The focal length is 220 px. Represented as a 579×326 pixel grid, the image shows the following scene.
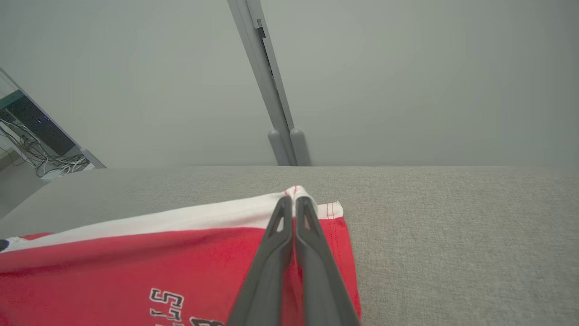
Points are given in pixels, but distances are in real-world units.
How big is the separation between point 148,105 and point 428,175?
78.9 centimetres

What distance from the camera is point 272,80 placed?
0.554 metres

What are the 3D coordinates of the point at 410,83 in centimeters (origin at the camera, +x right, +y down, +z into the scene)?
(24.8, -20.0, 45.4)

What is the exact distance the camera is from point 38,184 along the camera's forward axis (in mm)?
1337

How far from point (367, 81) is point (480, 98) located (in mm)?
224

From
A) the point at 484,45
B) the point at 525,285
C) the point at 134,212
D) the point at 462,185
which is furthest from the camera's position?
the point at 484,45

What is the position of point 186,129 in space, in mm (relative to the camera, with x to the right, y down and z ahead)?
(-341, -171, 732)

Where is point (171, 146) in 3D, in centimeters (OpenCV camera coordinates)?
(-43.6, -13.0, 81.5)

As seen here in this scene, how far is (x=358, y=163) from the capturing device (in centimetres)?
63.6

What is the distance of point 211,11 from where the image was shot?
1.516 ft

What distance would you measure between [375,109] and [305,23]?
23.7 cm

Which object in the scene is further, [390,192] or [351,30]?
[351,30]

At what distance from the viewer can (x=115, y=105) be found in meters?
0.737

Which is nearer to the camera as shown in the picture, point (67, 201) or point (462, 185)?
point (462, 185)

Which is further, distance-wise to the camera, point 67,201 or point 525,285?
point 67,201

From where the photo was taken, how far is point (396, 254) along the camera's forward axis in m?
0.190

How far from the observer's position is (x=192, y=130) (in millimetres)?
730

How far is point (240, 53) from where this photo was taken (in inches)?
20.14

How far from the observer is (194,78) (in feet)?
1.929

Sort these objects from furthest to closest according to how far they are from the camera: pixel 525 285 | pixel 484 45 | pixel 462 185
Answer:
pixel 484 45
pixel 462 185
pixel 525 285

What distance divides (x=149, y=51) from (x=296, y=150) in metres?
0.465

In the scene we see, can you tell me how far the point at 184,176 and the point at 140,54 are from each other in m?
0.447

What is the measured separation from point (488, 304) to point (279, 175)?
0.243 metres
